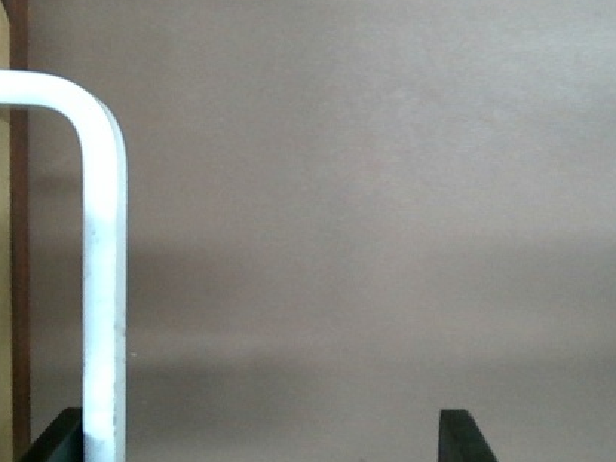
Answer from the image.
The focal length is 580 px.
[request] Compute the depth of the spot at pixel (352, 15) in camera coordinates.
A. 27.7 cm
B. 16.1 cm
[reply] A
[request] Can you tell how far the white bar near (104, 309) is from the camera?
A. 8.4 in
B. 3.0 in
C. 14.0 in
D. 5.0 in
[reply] D
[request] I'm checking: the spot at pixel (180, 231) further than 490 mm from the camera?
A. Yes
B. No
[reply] B
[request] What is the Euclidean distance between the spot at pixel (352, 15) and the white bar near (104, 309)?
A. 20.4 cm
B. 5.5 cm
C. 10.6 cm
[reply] A
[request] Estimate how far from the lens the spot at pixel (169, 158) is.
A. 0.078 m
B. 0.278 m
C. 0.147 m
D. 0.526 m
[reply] B
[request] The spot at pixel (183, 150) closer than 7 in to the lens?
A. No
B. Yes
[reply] A
